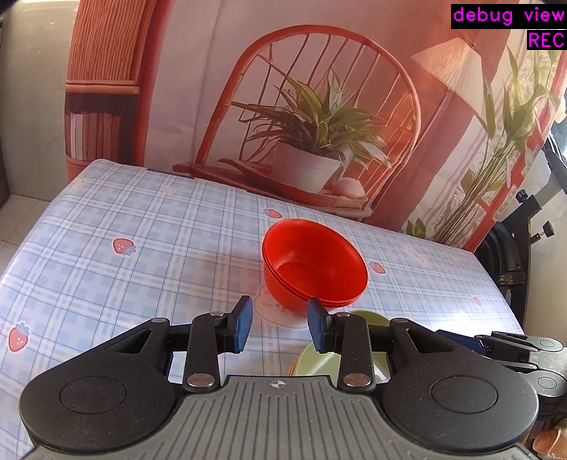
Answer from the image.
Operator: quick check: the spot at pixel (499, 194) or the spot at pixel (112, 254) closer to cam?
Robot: The spot at pixel (112, 254)
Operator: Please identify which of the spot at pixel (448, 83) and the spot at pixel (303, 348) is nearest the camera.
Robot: The spot at pixel (303, 348)
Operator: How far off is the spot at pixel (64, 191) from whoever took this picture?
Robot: 29.2 centimetres
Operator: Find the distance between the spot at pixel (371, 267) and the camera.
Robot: 39.1 centimetres
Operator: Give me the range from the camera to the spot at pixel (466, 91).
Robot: 40.2 centimetres
